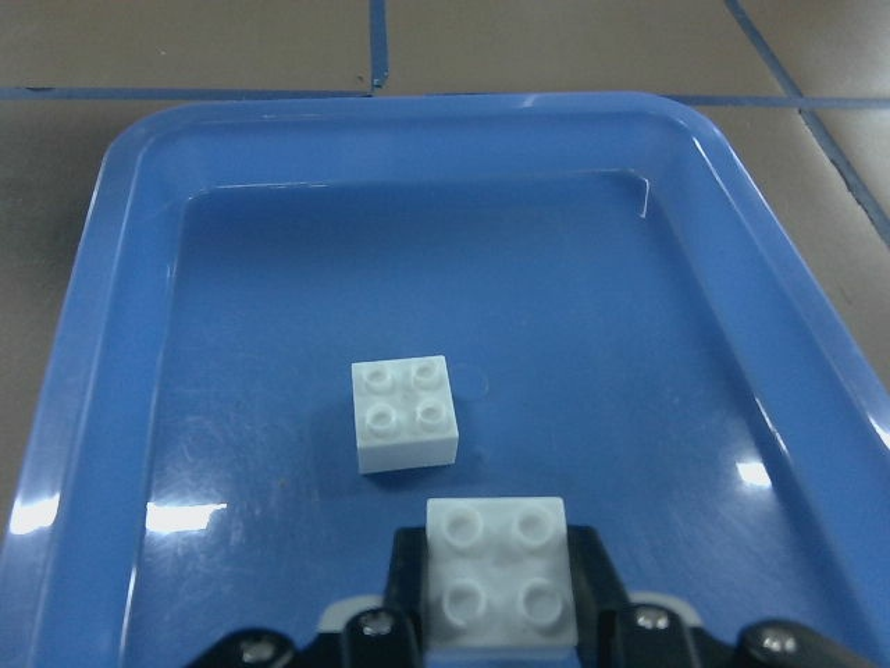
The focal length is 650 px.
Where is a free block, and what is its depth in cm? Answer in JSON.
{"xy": [405, 412], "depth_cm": 20.6}
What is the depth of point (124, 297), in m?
0.225
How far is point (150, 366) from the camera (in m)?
0.229
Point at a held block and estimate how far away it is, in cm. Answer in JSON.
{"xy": [499, 571], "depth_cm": 14.3}
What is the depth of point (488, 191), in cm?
30.2
